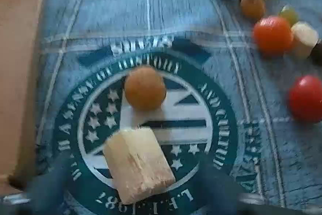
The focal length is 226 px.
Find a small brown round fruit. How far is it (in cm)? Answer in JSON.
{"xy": [145, 88], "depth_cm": 13.3}
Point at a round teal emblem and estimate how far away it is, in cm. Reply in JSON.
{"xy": [214, 126], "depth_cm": 13.6}
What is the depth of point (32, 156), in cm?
12.1
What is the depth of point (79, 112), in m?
0.14
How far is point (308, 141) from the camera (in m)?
0.12
